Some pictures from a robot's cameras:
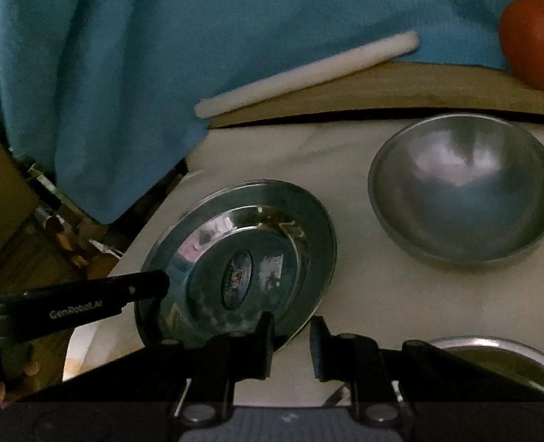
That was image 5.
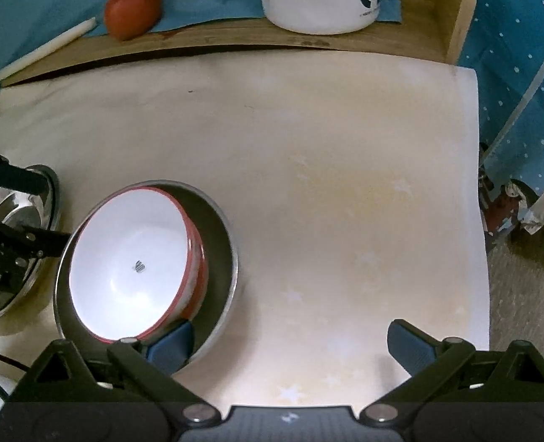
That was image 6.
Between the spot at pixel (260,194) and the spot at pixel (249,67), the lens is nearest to the spot at pixel (260,194).
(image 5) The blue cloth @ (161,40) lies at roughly 9.9 in from the camera.
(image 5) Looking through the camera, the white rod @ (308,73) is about 10.1 in away.
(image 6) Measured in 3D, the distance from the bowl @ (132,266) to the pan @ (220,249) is 2.5 in.
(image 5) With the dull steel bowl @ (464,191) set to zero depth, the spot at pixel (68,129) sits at 1.8 in.
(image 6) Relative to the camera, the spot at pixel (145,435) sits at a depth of 1.7 in.
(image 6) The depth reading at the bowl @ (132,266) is 7.0 in.
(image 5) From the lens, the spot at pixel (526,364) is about 3.8 in away.
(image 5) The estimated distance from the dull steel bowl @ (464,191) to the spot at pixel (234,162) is 9.8 in.
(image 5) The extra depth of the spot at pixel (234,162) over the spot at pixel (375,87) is 4.9 in.
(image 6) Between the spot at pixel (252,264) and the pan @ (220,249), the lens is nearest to the pan @ (220,249).
